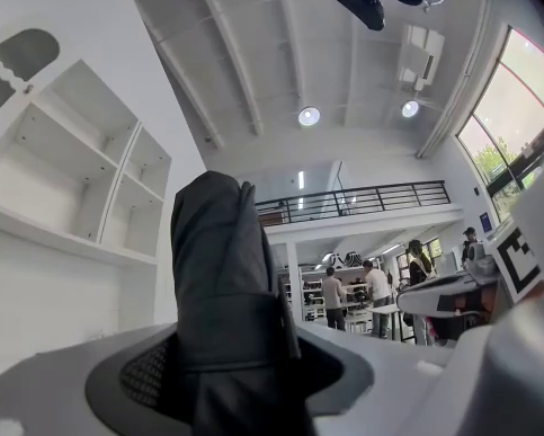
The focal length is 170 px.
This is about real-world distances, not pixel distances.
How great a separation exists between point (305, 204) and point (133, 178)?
462.5 centimetres

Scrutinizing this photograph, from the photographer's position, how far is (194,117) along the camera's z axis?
4.338 metres

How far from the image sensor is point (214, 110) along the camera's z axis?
458.0 centimetres

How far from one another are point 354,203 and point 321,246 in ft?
4.779

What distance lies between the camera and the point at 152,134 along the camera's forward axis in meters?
0.689

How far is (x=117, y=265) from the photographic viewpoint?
0.572 m

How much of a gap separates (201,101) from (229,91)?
0.852 metres

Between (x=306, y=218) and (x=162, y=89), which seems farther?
(x=306, y=218)

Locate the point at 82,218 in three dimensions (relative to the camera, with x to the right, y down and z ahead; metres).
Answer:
(-0.703, -0.026, 0.399)

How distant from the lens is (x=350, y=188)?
5.167 m

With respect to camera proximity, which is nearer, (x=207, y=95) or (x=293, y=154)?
(x=207, y=95)

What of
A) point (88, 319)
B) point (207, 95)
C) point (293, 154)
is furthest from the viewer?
point (293, 154)

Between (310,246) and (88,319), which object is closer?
(88,319)

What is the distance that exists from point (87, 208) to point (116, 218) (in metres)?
0.227

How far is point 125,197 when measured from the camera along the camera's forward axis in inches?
24.46

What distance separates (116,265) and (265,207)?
14.762 feet

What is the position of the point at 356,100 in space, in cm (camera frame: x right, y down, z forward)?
(267.9, -355.2, 467.6)

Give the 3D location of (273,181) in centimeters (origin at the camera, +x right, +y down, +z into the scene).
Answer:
(5.6, -129.8, 617.3)

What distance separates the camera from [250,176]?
573.4 centimetres

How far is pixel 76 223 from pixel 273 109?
226.32 inches

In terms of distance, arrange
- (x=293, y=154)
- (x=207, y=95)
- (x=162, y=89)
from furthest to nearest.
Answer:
(x=293, y=154)
(x=207, y=95)
(x=162, y=89)

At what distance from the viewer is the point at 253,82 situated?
13.593 ft

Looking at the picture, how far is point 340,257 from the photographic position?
427.5 cm
